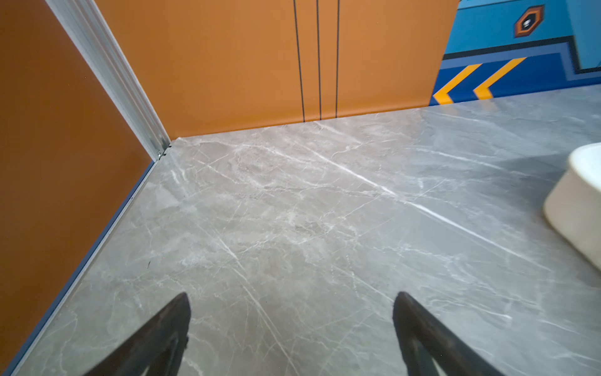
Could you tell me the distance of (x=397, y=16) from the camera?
0.369 metres

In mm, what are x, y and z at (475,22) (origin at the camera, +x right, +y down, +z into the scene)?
(323, -271, 375)

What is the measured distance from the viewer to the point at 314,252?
23.9cm

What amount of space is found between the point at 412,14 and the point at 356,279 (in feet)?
1.391

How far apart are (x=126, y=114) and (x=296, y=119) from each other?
0.338 metres

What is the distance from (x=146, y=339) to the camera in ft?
0.216

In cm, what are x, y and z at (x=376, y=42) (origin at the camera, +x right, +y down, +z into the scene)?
(15.1, -24.9, 39.1)

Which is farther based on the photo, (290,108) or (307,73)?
(290,108)

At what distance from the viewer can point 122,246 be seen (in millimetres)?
275

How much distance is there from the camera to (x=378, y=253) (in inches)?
8.97

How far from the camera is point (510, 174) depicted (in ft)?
0.929

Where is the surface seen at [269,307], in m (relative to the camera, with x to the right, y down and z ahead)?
(-0.026, 0.111, 0.203)

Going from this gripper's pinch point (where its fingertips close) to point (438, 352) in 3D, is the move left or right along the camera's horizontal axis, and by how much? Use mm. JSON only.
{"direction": "right", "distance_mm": 48}

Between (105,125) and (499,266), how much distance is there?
0.581 meters

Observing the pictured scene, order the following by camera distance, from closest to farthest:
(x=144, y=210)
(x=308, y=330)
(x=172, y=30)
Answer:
(x=308, y=330)
(x=144, y=210)
(x=172, y=30)

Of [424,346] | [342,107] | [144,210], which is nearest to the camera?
[424,346]

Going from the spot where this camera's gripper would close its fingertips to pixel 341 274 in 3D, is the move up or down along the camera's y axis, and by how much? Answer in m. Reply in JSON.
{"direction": "down", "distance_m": 0.036}

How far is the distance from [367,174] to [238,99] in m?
0.304

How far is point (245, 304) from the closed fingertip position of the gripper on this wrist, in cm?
13.7

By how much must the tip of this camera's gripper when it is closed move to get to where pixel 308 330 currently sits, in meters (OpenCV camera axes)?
(0.012, 0.070, 0.093)

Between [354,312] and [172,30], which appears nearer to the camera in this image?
[354,312]

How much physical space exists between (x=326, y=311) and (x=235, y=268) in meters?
0.105

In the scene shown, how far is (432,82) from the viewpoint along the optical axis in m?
0.437

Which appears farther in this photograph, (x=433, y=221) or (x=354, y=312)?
(x=433, y=221)

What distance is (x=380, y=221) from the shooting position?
0.839 ft

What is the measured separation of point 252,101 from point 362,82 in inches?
9.24

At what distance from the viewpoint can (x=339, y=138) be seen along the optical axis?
0.391 m
